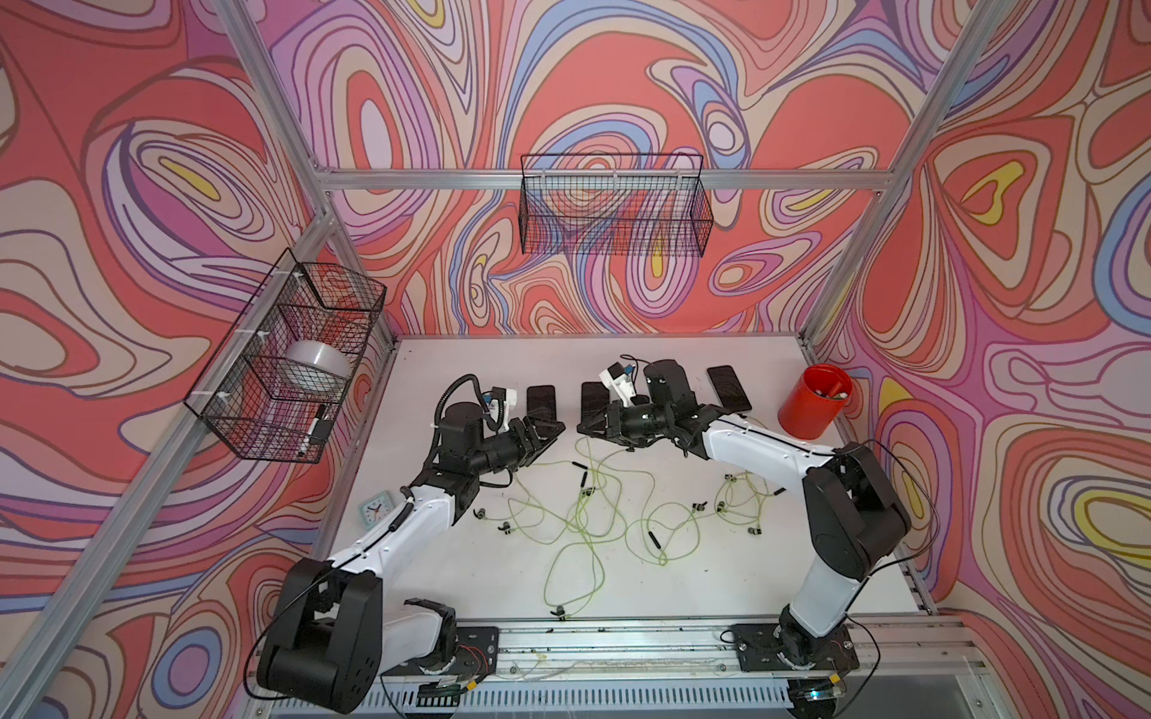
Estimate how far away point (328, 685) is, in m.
0.406
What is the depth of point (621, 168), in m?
0.923
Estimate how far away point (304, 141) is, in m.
0.848
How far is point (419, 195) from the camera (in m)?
0.956
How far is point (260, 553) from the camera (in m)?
0.771
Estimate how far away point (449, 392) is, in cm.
64.5
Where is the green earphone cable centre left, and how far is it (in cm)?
(569, 612), 79.6 cm
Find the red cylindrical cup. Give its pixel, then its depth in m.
(821, 392), 1.013 m
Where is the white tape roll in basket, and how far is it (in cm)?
(322, 355), 75.3 cm
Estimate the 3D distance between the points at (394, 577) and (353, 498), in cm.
52.7
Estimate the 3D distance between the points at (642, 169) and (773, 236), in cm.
36.7
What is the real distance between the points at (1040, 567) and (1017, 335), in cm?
34.1
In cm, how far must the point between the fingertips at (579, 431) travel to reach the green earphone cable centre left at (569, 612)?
32.6
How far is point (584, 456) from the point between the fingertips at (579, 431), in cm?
16.1
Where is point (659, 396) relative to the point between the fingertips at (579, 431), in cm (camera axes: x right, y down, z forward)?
13.2, -7.0, -10.6
